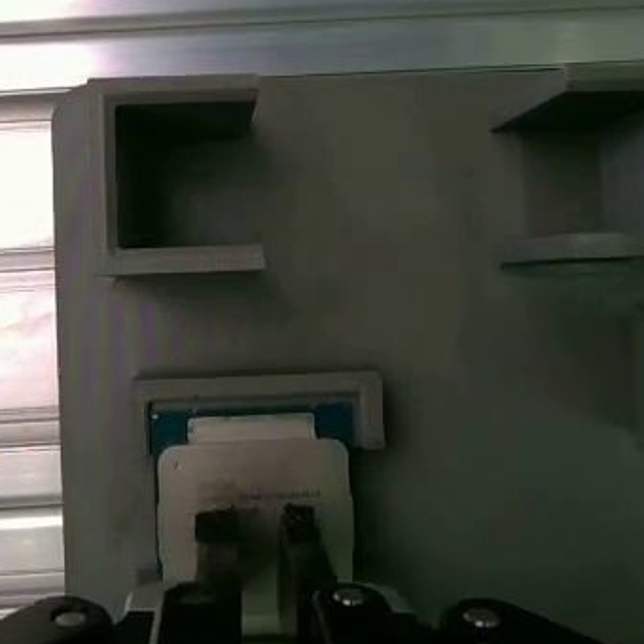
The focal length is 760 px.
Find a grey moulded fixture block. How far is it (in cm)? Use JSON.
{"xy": [626, 156], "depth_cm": 17.2}
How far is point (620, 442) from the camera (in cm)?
18.3
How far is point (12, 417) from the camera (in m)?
0.187
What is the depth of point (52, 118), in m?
0.186
